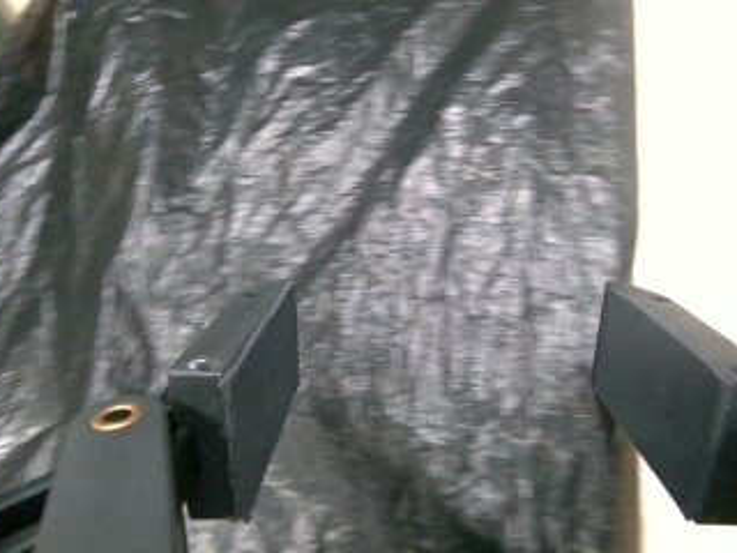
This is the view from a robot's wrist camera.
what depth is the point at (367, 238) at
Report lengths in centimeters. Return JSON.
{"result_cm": 15.1}
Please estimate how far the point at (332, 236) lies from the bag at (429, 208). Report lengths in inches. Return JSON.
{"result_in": 1.2}
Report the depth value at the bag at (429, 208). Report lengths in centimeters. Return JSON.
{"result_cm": 15.3}
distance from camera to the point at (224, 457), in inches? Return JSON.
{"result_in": 2.8}
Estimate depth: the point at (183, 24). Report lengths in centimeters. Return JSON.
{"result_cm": 20.6}
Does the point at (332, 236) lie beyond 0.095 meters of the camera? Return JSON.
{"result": true}
